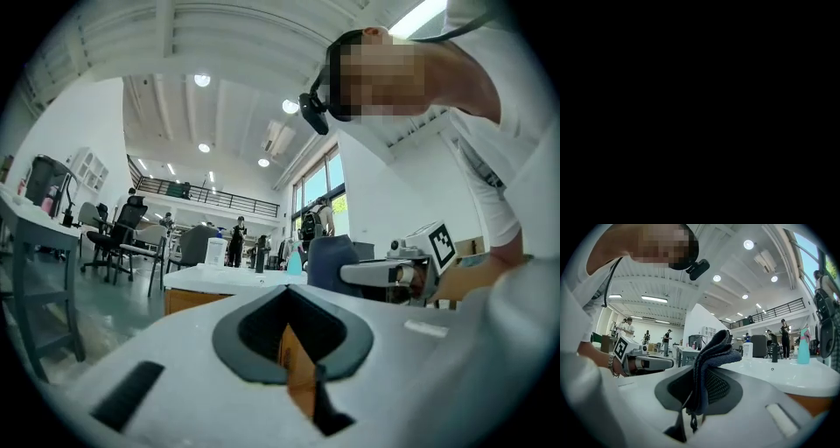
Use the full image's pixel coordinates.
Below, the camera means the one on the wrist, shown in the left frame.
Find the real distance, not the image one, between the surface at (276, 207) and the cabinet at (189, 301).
about 22.9 feet
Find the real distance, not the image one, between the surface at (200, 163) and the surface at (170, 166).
about 6.0 feet
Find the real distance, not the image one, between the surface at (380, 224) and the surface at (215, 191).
about 21.8 feet
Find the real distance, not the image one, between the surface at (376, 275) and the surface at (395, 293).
about 0.2 feet
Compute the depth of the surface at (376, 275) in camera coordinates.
about 0.5 feet
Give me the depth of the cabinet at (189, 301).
about 0.8 feet
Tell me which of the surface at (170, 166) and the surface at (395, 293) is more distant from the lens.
the surface at (170, 166)
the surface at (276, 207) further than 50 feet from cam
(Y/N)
N
